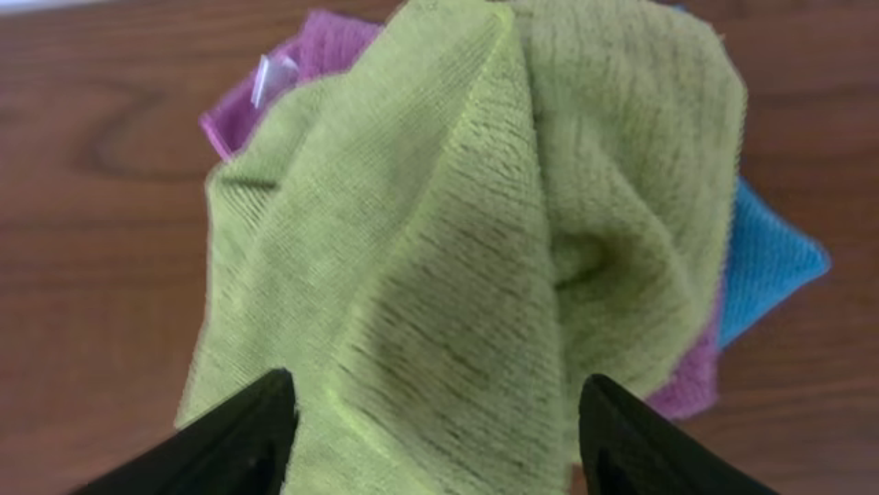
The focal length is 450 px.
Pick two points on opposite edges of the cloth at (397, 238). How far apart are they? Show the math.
Physical span ≈ 16.3 cm
Opposite edges: (212, 216), (719, 278)
Span in pixels = √((719 - 212)² + (278 - 216)²) = 511 px
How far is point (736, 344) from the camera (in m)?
0.173
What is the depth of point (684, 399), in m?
0.129
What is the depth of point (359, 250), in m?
0.129
